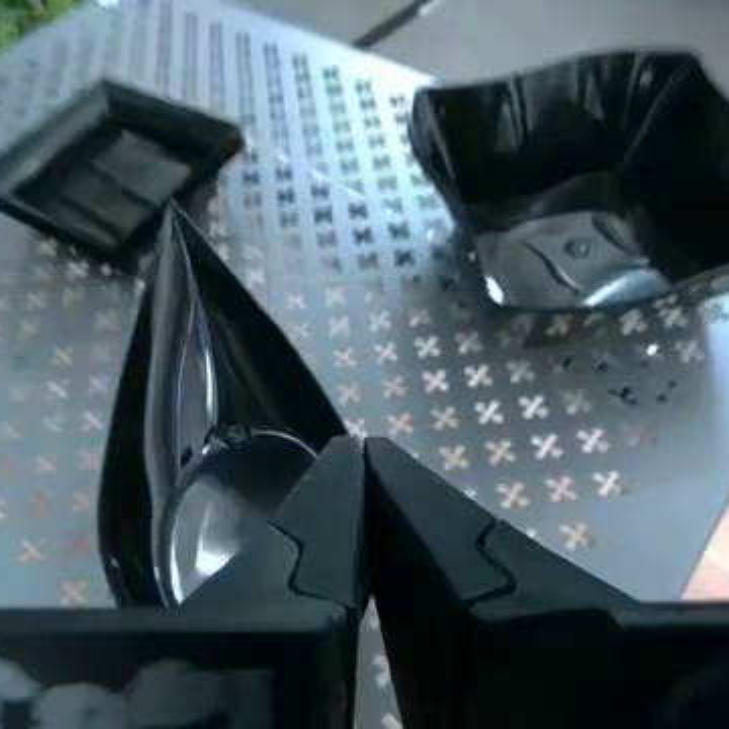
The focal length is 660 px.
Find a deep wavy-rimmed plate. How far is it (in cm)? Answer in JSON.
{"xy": [620, 173], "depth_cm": 20.0}
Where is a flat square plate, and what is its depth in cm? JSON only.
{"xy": [106, 165], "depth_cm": 21.8}
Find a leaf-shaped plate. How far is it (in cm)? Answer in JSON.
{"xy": [183, 438], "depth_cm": 13.3}
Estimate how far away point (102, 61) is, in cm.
27.6
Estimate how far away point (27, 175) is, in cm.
20.9
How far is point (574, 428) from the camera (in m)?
0.163
